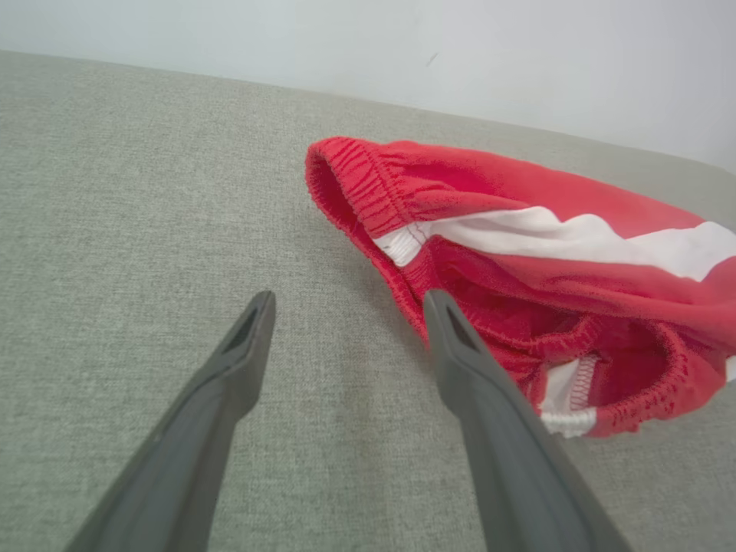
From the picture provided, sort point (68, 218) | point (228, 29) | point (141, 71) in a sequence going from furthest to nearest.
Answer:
1. point (228, 29)
2. point (141, 71)
3. point (68, 218)

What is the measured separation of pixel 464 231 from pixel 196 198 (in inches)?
5.46

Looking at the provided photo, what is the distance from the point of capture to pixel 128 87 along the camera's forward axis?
25.8 cm

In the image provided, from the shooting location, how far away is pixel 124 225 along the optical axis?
172mm

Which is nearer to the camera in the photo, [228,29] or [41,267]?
[41,267]

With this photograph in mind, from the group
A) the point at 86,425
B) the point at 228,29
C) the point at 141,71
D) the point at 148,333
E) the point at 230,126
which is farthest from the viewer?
the point at 228,29

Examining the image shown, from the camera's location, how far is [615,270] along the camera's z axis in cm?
15.2

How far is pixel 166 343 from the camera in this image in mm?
142

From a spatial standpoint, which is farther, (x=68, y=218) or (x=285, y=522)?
(x=68, y=218)

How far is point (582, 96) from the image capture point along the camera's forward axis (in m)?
0.565

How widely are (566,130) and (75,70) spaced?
634mm

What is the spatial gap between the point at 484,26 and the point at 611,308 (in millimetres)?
464

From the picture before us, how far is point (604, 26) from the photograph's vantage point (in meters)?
0.499

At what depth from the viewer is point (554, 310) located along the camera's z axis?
0.569 ft

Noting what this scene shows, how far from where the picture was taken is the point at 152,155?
0.689 feet

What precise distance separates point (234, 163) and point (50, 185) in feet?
0.311

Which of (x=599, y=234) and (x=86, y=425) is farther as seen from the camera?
(x=599, y=234)

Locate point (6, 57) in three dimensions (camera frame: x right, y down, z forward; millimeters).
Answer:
(-269, -164, 254)

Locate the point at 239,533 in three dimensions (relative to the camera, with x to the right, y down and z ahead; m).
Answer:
(-0.042, 0.085, 0.114)

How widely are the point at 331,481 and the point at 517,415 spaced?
0.089 metres

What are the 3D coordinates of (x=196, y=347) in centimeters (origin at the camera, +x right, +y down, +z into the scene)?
(-6.9, 2.9, 14.4)

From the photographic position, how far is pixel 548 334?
0.165 metres

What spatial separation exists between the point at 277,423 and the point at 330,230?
107mm
